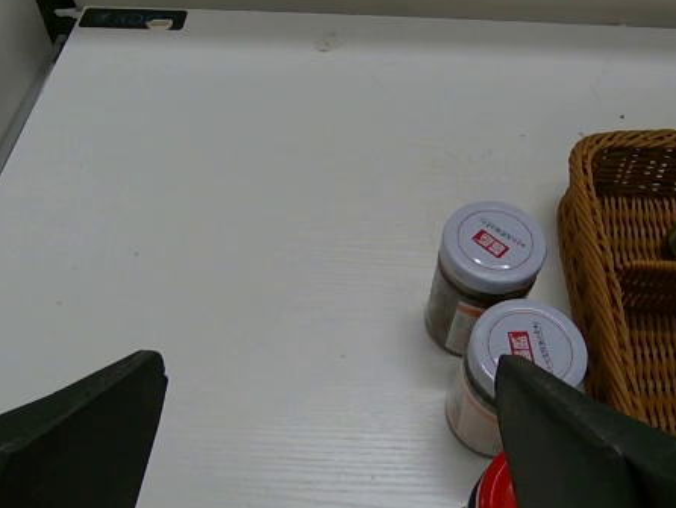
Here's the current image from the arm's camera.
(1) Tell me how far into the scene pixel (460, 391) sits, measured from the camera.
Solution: Approximately 339 millimetres.
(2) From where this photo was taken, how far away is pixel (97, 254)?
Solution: Approximately 467 millimetres.
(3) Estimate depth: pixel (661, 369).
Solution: Approximately 393 millimetres.
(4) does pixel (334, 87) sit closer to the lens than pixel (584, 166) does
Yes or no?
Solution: No.
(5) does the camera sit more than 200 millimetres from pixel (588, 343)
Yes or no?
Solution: Yes.
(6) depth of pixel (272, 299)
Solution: Approximately 439 millimetres.
